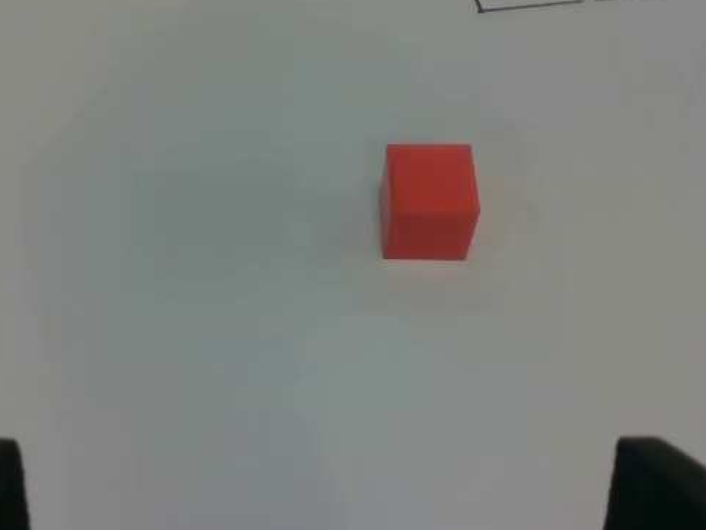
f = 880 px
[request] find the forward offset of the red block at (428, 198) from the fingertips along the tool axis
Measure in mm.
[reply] 260 mm ahead.
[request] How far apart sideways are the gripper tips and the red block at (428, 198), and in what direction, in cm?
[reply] It comes to 5.3 cm right.
